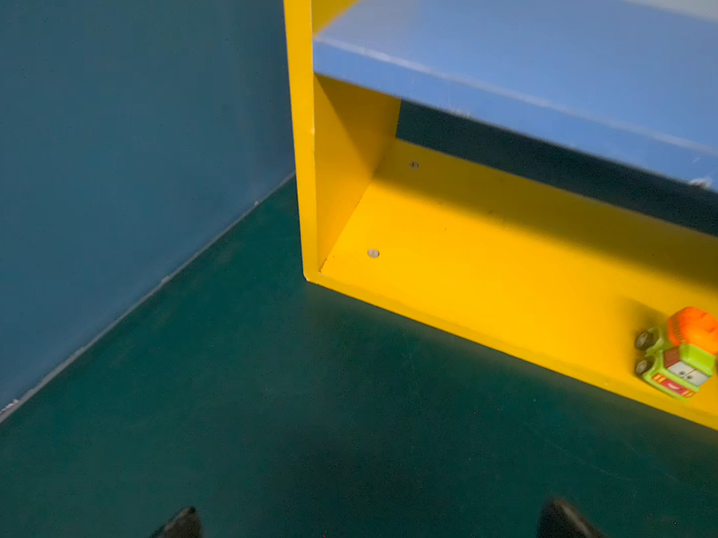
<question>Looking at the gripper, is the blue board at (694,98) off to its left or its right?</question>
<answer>Right!</answer>
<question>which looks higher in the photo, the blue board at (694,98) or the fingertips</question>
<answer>In the photo, the blue board at (694,98) appears higher than the fingertips.</answer>
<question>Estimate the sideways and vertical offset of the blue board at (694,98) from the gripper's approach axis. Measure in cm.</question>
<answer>Go 13.6 centimeters right and 10.1 centimeters up.</answer>
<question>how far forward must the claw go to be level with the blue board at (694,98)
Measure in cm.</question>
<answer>Around 10.2 centimeters forward.</answer>
